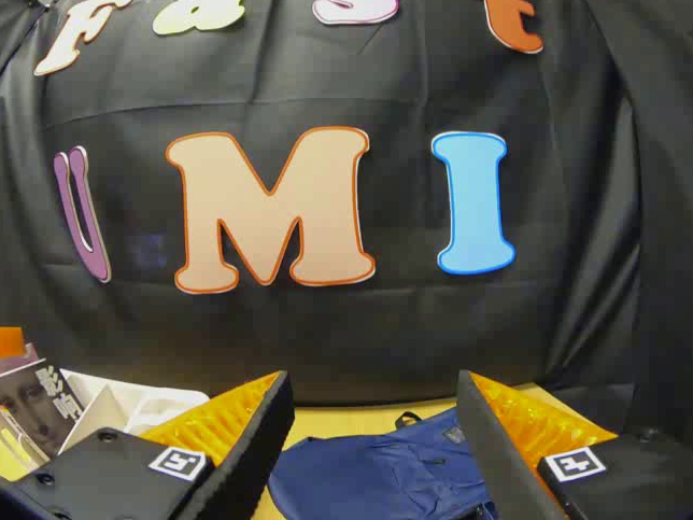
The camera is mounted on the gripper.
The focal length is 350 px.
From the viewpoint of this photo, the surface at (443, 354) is 65.2 cm away.
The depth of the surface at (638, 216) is 62.5 cm.
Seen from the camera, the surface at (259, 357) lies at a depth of 63.7 cm.
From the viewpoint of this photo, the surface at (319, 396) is 66.0 cm away.
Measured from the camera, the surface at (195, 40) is 49.0 cm away.
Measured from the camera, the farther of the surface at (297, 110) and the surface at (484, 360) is the surface at (484, 360).
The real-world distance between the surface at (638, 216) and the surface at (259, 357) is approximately 94.9 cm.
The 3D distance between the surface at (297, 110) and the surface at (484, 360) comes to 66.8 cm.
